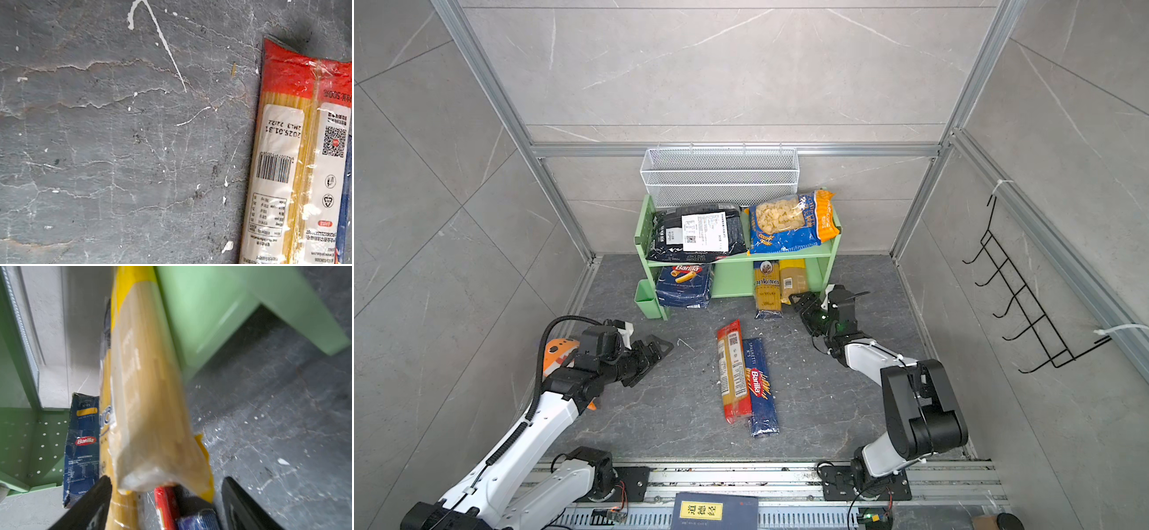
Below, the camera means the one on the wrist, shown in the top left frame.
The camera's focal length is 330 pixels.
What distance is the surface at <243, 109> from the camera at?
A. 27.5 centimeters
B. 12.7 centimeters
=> A.
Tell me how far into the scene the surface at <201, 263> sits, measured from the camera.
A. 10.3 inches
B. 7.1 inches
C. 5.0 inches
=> A.
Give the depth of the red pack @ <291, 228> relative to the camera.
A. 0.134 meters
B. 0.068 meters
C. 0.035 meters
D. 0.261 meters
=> D.
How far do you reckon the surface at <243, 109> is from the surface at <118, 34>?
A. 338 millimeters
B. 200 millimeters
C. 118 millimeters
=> C.
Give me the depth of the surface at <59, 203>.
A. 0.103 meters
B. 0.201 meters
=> B.
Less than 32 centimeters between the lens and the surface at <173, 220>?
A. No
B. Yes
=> B.
